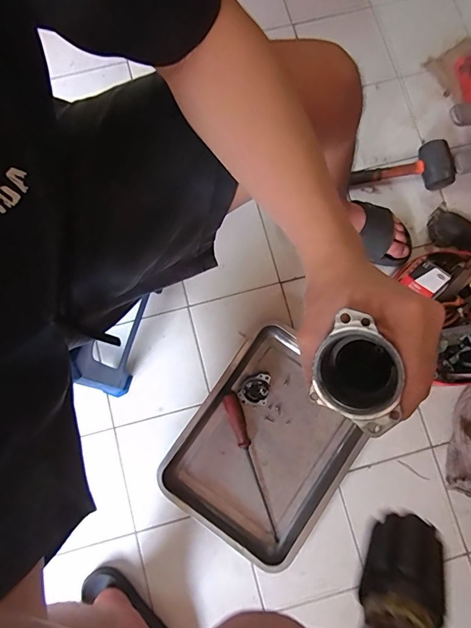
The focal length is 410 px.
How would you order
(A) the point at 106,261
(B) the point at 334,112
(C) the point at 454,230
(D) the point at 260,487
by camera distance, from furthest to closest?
(C) the point at 454,230, (D) the point at 260,487, (A) the point at 106,261, (B) the point at 334,112

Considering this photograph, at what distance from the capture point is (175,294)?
2.774 feet

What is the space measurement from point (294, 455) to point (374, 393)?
558mm

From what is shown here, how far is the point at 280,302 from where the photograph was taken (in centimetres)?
83.9

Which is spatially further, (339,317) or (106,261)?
(106,261)

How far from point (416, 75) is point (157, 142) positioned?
0.82 meters

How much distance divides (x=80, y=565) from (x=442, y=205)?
1011 millimetres

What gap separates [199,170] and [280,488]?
1.989ft

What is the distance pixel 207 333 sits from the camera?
834 millimetres

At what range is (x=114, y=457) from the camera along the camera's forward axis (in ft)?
2.58

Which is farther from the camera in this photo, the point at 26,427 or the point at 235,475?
the point at 235,475

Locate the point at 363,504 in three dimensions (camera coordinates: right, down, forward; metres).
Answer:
(0.245, 0.364, 0.777)

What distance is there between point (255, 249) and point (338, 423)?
1.275 ft

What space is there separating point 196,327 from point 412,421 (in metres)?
0.46

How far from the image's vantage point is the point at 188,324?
838 millimetres

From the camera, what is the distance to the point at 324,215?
0.30 metres

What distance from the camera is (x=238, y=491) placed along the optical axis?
76.3 cm

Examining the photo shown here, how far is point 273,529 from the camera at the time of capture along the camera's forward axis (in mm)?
755

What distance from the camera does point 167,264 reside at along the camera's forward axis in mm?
523

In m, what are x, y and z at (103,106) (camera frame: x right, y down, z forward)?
(-0.140, -0.220, 0.432)

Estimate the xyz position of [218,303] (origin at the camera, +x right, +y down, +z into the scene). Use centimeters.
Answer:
(-3.6, -2.2, 84.2)

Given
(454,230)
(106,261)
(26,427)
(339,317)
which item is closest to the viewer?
(339,317)
